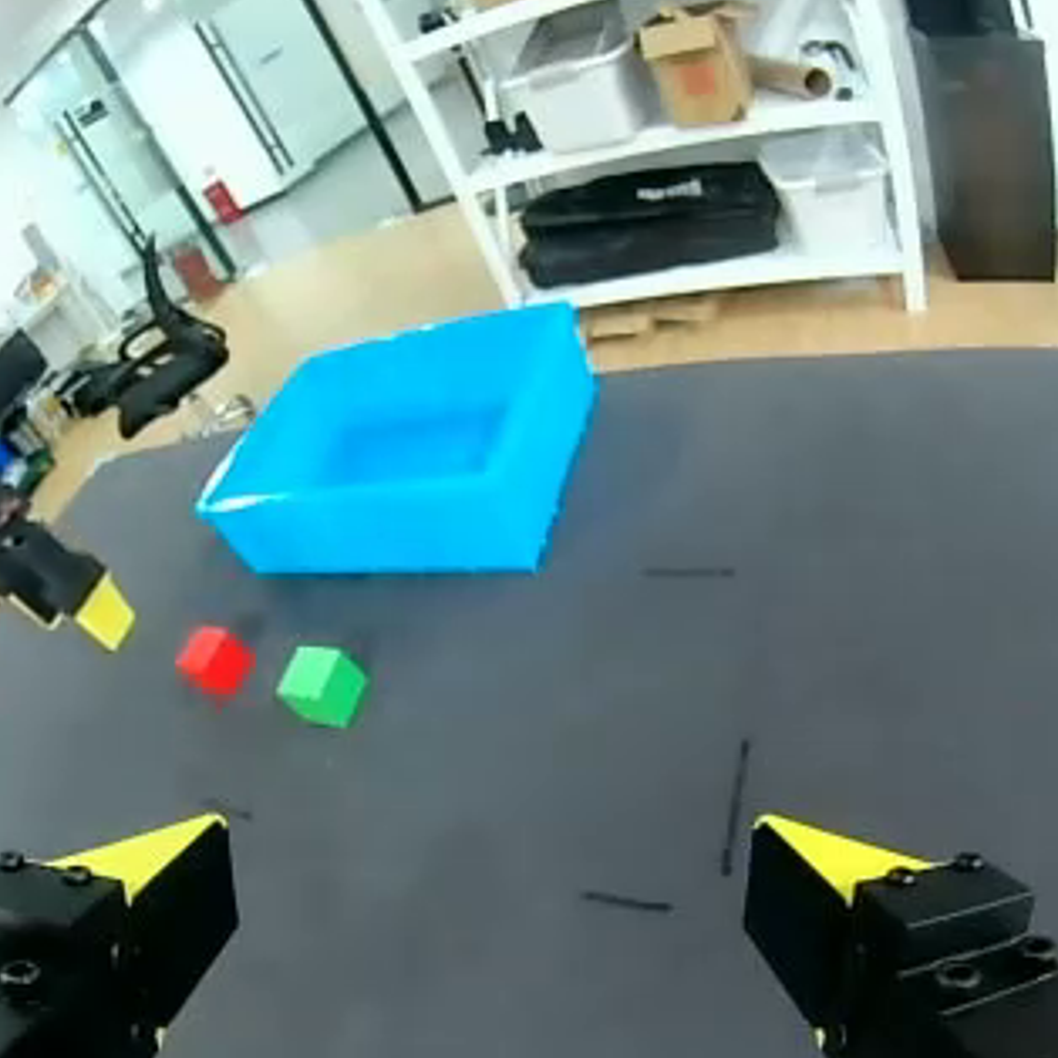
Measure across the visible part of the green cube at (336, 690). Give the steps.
True size ≈ 4.5 cm
Endpoints: (287, 666), (363, 704)
Size in the image = √((363 − 287)² + (704 − 666)²) = 85 px
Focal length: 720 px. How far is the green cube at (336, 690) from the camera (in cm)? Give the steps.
Distance = focal length × true size / size in the image = 720 × 4.5 / 85 = 38.1 cm
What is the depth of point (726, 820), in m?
0.26
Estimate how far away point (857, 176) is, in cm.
135.3
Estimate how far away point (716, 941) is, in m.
0.23
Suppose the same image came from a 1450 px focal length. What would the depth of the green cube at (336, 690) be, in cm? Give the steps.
Distance = focal length × true size / size in the image = 1450 × 4.5 / 85 = 76.8 cm
